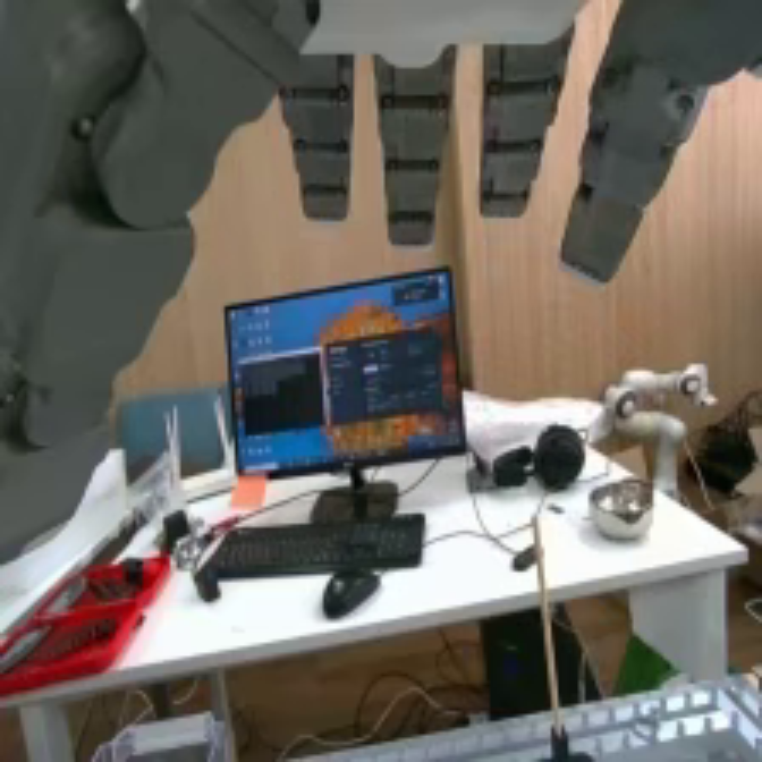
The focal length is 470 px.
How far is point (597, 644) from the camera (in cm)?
184.4
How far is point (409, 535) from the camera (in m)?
0.919
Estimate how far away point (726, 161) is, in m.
2.730
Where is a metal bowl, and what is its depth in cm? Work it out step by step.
Position in the image: (620, 508)
Edges: (590, 510), (651, 510)
Apparent size = 651 - 590 = 61 px
Physical size ~ 10.5 cm
Depth = focal length * physical size / apparent size = 470 * 10.5 / 61 = 80.9 cm
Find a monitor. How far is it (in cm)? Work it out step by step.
Position in the image: (355, 375)
Edges: (234, 392), (458, 374)
Apparent size = sqrt((458 - 234)**2 + (392 - 374)**2) = 225 px
Physical size ~ 53.4 cm
Depth = focal length * physical size / apparent size = 470 * 53.4 / 225 = 111.5 cm
